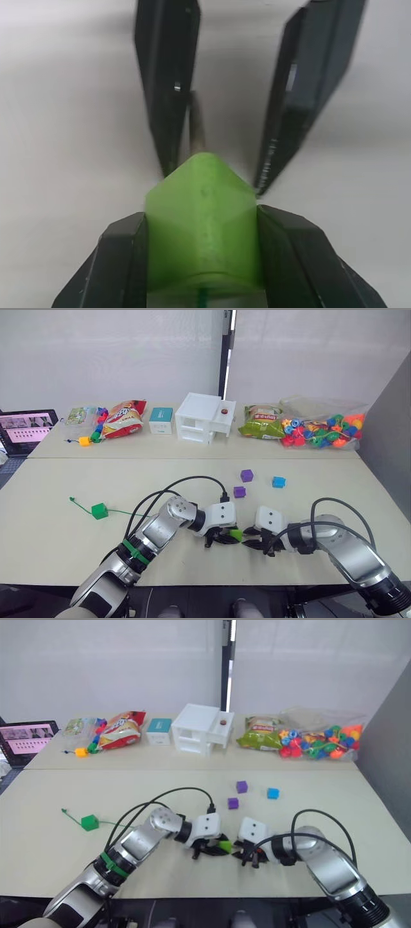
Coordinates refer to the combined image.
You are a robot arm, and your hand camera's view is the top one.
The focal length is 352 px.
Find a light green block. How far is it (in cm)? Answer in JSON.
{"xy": [202, 226], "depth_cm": 7.7}
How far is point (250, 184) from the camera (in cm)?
10.6
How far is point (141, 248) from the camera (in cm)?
8.0
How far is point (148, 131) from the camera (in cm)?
11.2
